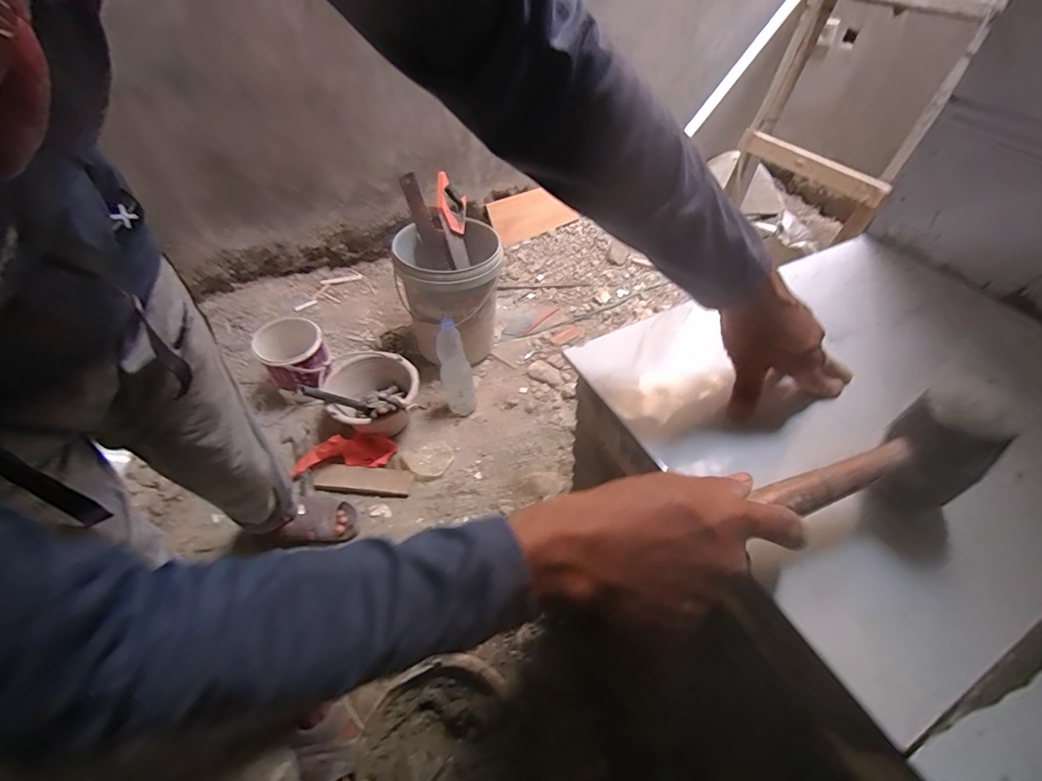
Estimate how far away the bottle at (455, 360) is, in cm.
126.5
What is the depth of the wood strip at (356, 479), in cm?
118.9
